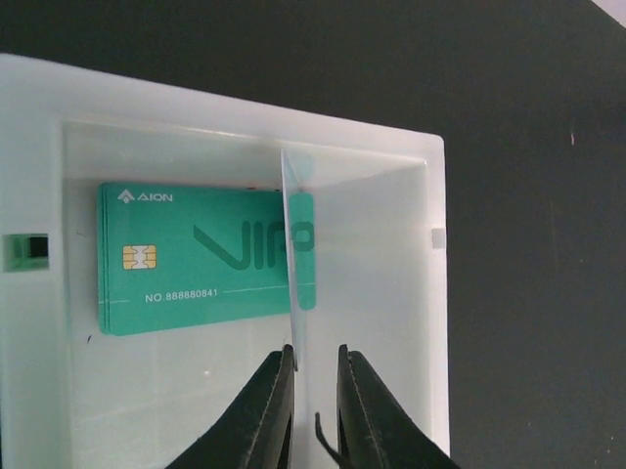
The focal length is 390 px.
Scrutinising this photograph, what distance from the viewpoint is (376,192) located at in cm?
14.6

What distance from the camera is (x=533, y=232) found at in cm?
30.6

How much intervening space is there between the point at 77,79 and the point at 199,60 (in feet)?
0.336

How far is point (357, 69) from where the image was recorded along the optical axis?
0.692ft

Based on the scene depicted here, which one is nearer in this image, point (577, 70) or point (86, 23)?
point (86, 23)

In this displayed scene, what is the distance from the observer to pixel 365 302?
15.3 cm

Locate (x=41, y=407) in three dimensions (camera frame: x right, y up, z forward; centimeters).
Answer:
(-5.0, -3.1, 7.0)

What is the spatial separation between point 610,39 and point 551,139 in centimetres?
17.0

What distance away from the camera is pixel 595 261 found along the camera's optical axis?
364 millimetres

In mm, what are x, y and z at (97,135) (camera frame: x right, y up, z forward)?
(-47, 22, 83)

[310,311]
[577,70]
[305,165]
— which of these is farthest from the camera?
[577,70]

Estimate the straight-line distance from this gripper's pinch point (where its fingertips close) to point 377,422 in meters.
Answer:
0.037

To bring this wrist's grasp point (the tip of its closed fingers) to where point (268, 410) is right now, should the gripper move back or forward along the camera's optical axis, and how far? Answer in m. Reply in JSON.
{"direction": "back", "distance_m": 0.032}

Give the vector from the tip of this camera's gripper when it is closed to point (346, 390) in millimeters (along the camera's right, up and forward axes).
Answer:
(6, 2, -19)

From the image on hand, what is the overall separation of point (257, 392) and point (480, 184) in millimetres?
246

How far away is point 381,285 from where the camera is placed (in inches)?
5.74

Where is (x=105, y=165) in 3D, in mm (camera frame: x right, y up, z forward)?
(-62, 22, 114)

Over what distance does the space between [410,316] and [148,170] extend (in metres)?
0.101

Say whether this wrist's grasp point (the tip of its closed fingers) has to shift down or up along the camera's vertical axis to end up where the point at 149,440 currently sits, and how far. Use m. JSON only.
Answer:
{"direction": "down", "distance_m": 0.046}

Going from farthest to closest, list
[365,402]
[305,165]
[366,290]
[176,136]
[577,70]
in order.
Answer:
[577,70] → [366,290] → [305,165] → [176,136] → [365,402]

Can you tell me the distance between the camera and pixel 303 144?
102 mm

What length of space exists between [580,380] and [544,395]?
0.064 m

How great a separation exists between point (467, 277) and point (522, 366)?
3.98 inches

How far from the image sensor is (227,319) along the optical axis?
0.517 feet

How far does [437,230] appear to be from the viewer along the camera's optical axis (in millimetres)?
130

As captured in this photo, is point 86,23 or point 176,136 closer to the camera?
point 176,136

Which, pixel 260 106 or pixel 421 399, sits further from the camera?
pixel 421 399
